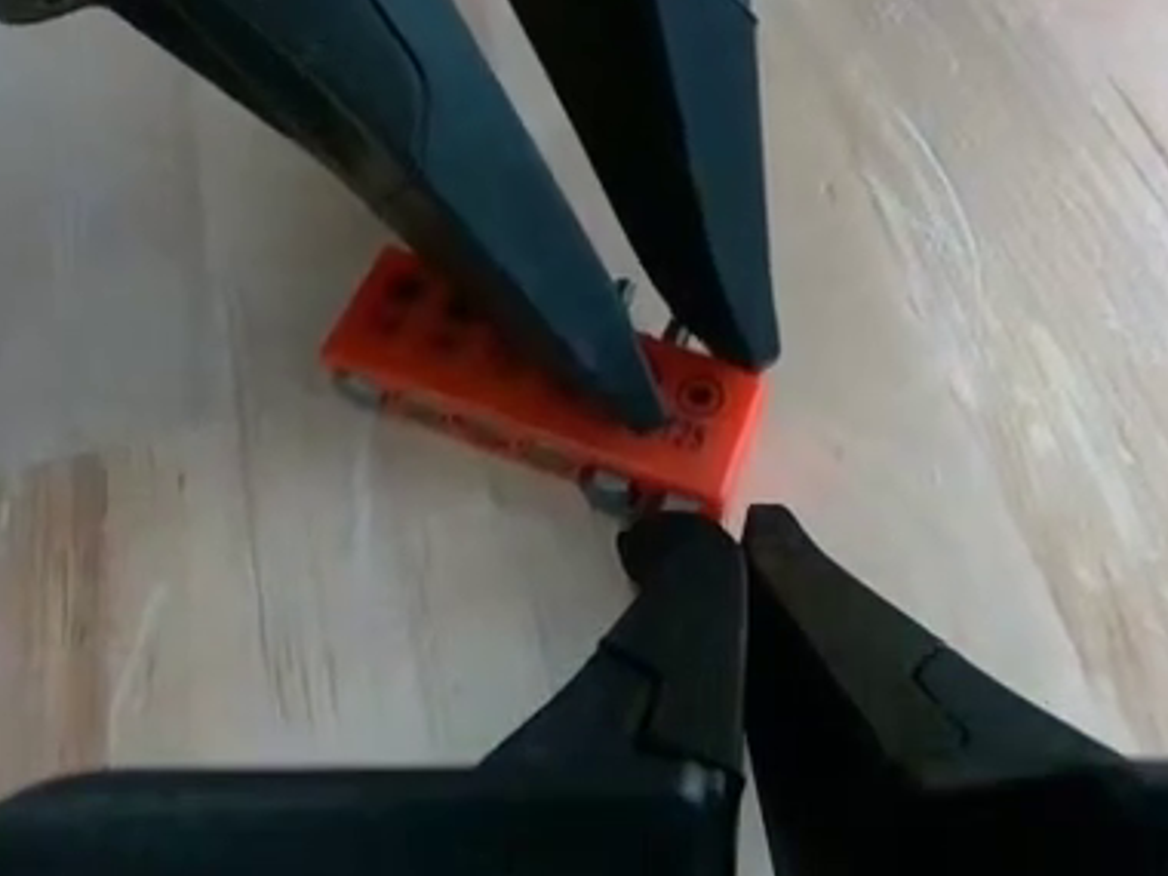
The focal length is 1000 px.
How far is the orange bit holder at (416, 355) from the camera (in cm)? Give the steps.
Real span ≈ 5.3 cm
Edge pixels: (336, 322), (743, 462)
Span in the image = sqrt((743 - 336)^2 + (462 - 322)^2) = 430 px
Depth = focal length * real span / span in the image = 1000 * 5.3 / 430 = 12.3 cm
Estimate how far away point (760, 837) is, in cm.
9.7
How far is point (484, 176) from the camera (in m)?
0.095
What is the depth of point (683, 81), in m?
0.103
